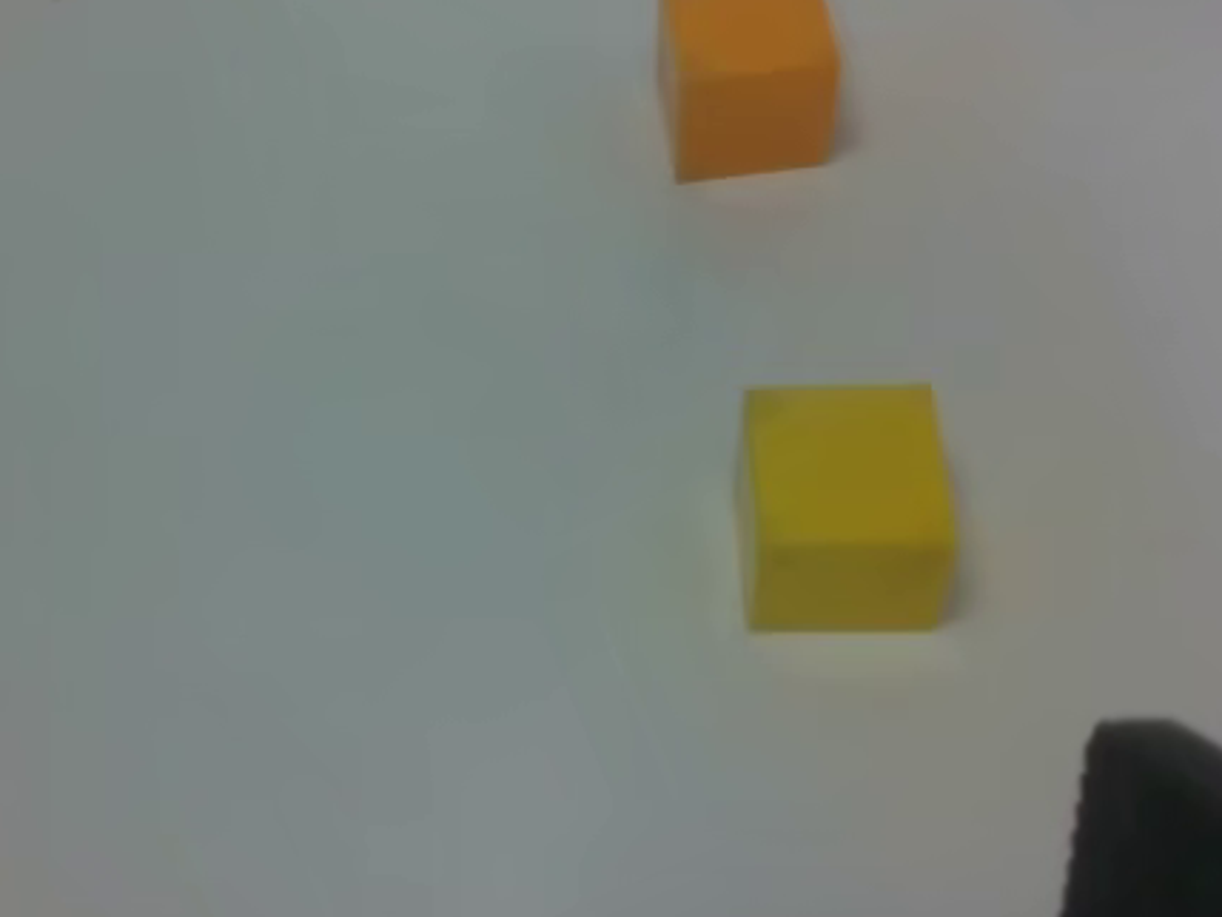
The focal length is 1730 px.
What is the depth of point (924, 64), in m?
0.466
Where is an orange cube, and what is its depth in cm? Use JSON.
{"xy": [750, 66], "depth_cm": 41.9}
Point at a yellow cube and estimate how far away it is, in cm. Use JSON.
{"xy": [847, 508], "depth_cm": 34.2}
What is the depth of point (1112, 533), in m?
0.373
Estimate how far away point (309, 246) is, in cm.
44.3
